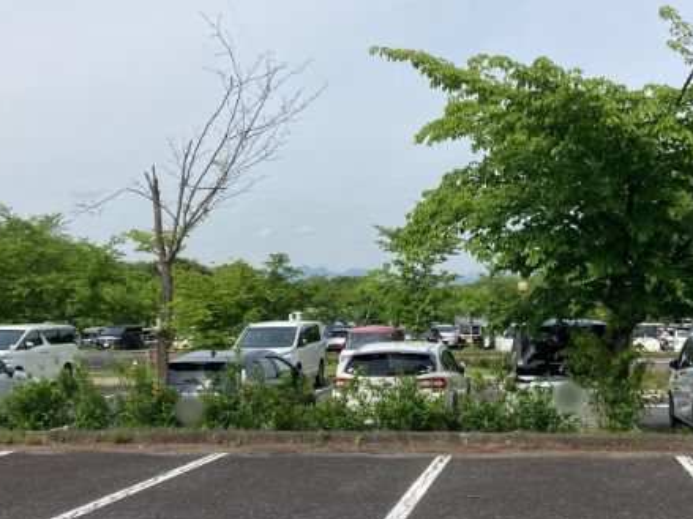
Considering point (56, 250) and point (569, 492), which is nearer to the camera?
point (569, 492)

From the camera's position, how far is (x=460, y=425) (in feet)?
32.3

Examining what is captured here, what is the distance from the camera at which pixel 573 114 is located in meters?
9.72

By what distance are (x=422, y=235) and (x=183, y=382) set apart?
3.84 m

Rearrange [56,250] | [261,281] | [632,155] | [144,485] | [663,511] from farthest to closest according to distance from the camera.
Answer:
1. [56,250]
2. [261,281]
3. [632,155]
4. [144,485]
5. [663,511]

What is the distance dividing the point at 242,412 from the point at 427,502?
388cm

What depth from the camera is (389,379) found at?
407 inches

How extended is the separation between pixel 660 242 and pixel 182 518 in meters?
6.99

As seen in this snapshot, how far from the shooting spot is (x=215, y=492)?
7.60m

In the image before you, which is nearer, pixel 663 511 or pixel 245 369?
pixel 663 511

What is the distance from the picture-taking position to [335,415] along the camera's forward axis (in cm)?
1003

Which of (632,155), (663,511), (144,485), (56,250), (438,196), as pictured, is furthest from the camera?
(56,250)

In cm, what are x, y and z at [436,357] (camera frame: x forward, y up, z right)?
(1077, -127, 118)

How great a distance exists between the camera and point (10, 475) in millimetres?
8713

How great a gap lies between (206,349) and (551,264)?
16.7 ft

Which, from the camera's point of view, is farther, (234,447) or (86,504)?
(234,447)

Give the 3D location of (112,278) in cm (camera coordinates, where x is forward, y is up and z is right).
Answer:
(3411, -74, -916)

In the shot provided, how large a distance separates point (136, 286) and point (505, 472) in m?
30.6

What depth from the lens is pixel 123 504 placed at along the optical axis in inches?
287

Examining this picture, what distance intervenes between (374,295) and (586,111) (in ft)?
74.5

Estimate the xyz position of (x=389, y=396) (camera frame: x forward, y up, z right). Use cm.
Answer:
(995, -163, 52)

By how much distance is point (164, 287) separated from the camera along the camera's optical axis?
1268 cm

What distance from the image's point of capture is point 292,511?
6.83m
